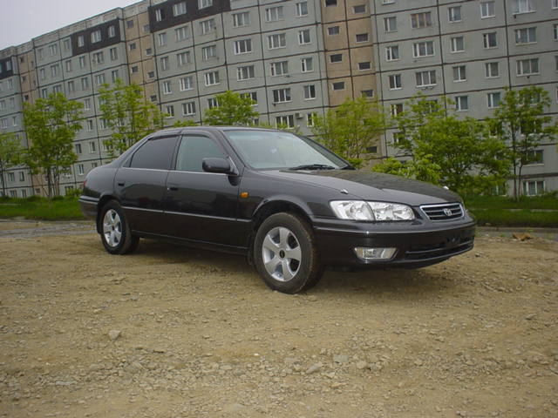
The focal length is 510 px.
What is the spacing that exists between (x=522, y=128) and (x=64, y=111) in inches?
1019

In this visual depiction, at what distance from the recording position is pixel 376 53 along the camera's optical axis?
44688 millimetres

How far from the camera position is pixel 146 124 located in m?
34.8

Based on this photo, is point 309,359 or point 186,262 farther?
point 186,262

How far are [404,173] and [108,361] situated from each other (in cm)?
758

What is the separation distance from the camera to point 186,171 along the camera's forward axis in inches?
227

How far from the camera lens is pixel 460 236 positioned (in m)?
4.69

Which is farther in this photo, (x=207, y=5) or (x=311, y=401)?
(x=207, y=5)

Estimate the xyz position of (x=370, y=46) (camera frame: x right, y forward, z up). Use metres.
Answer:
(8.46, 46.69, 14.95)

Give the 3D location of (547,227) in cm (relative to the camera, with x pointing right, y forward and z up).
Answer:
(696, 1314, -49)

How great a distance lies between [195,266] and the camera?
5980mm

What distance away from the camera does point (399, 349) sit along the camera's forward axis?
3.35 metres

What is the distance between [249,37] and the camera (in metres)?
48.2

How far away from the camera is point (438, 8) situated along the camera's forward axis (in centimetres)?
4288

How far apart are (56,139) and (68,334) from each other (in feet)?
92.3

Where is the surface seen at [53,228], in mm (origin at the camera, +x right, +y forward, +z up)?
(-5761, 12977, -501)

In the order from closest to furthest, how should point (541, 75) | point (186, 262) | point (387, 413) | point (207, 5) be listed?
point (387, 413) < point (186, 262) < point (541, 75) < point (207, 5)

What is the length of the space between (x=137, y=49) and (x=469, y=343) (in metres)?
58.9

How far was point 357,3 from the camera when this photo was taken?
46.4 metres

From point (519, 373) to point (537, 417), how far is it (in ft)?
1.82

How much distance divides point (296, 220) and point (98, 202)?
3.53 metres

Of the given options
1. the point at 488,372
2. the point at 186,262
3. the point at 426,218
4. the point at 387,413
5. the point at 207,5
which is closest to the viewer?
the point at 387,413

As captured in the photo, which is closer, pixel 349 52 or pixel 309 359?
pixel 309 359
